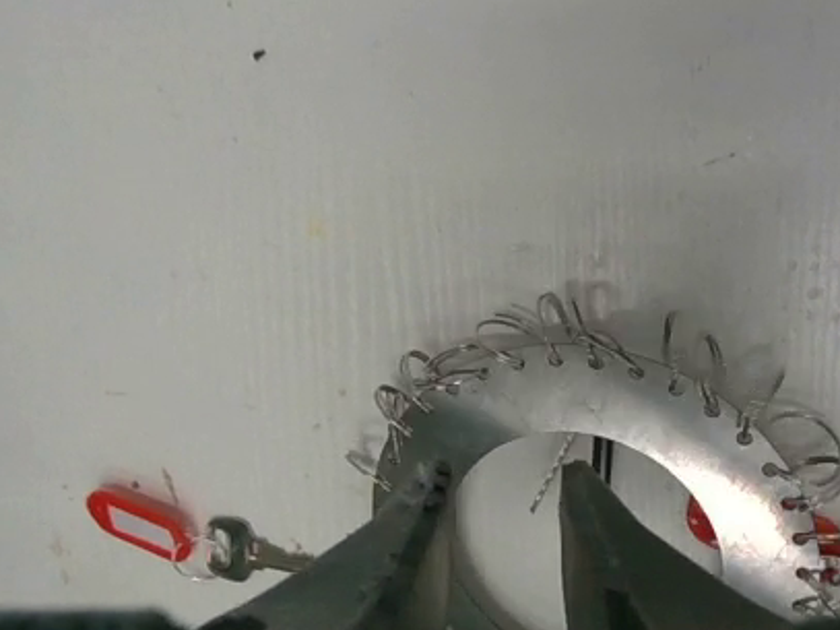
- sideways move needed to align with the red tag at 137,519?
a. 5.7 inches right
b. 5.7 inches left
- b
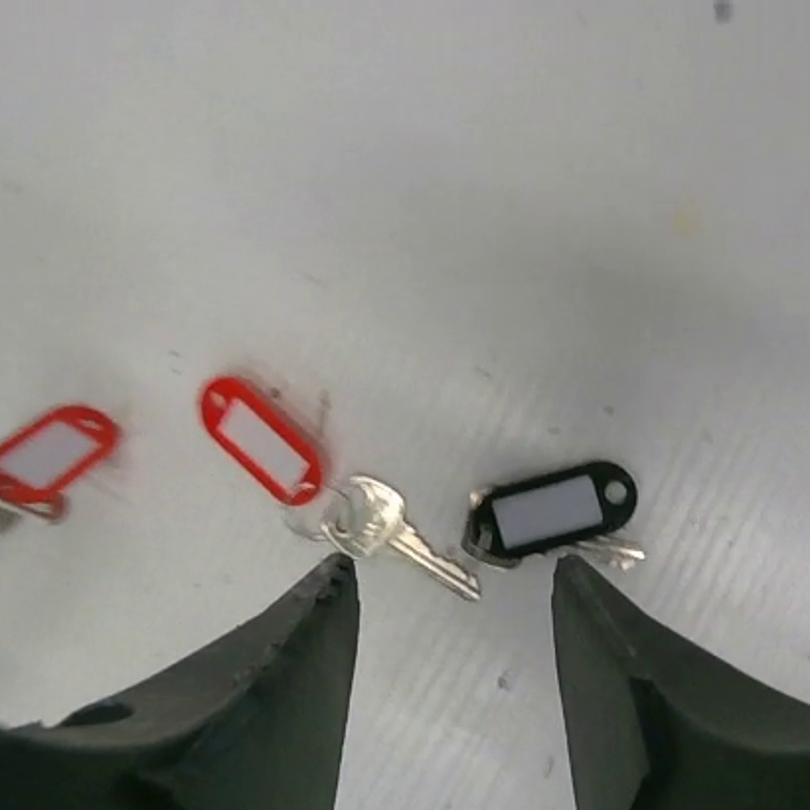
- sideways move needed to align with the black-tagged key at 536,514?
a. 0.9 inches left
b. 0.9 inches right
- b
